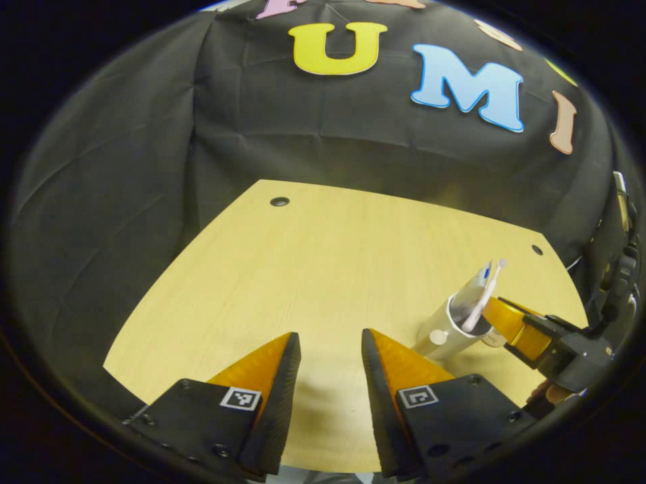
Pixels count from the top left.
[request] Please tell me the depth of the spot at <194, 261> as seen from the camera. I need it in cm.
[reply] 40.7 cm from the camera.
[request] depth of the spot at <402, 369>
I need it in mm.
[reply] 89 mm from the camera.
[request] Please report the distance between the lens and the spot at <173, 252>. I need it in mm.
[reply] 764 mm or so.
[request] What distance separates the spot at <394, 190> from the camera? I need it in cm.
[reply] I'd say 71.0 cm.
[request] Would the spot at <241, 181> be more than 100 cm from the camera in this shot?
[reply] no
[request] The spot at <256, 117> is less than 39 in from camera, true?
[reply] yes
